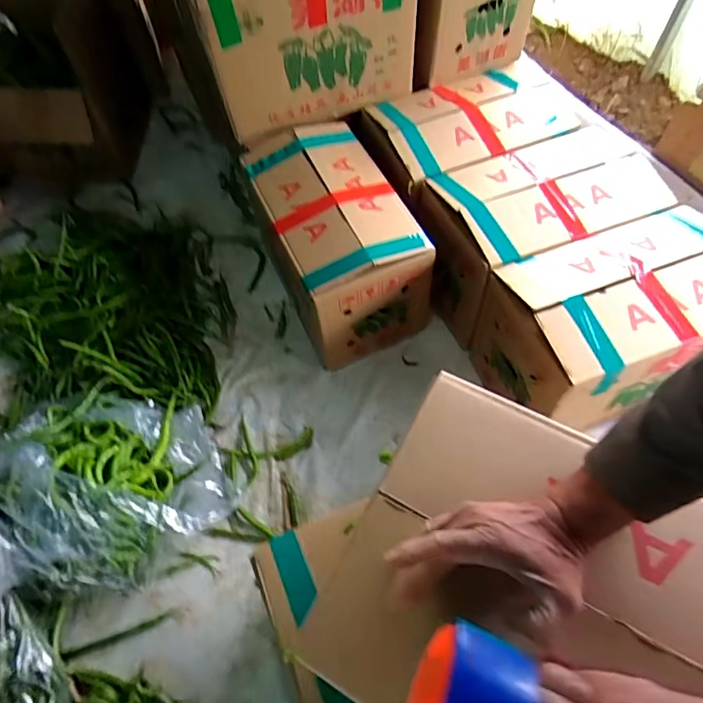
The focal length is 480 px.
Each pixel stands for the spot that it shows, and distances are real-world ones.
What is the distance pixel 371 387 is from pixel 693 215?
0.86m

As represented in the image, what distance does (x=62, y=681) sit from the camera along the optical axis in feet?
3.00

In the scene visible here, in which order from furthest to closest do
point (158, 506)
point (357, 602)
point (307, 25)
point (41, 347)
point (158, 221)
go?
point (158, 221) → point (41, 347) → point (307, 25) → point (158, 506) → point (357, 602)

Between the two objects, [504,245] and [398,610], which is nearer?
[398,610]

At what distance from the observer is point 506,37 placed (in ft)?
4.41

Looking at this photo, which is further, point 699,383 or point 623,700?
point 699,383

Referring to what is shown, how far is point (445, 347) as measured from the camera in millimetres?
1357

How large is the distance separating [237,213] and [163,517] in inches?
42.30

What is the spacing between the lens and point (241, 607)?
103.0 centimetres

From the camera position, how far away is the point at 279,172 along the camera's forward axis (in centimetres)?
118.4

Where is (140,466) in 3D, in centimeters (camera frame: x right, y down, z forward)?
(-46.9, 25.6, 107.8)

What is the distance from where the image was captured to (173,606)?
3.373ft

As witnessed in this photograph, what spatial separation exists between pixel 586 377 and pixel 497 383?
12.31 inches

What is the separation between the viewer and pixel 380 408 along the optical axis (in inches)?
51.26

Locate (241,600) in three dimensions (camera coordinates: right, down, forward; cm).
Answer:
(-23.6, 53.4, 103.8)

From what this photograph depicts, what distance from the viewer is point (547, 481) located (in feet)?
1.52

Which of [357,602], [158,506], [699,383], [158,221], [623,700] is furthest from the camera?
[158,221]

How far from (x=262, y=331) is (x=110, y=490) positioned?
626mm

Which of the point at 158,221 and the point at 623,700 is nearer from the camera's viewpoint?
the point at 623,700

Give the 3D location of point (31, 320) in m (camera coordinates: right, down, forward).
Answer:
(-0.937, -0.092, 1.418)

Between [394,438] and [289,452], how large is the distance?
268 millimetres

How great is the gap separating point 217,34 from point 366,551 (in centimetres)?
109.2

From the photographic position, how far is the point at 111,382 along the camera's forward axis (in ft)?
4.06
